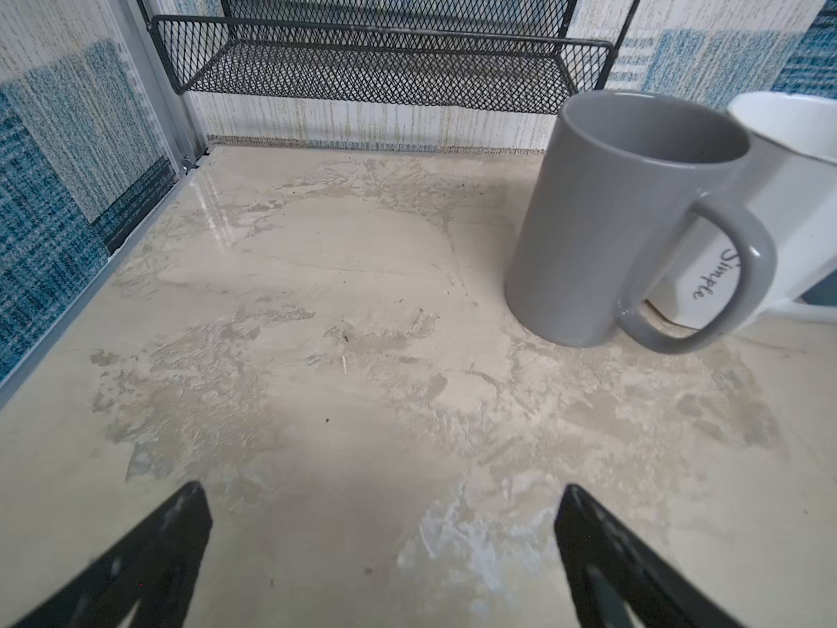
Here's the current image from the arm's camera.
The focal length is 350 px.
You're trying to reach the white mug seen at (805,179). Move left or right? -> Right
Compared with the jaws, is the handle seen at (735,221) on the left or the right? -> Right
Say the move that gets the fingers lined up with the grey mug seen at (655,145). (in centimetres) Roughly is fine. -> Right by 15 cm, then up by 7 cm
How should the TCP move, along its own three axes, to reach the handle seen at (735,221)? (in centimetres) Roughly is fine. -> Right by 13 cm, then up by 5 cm, then forward by 7 cm
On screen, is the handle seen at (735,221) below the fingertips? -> No
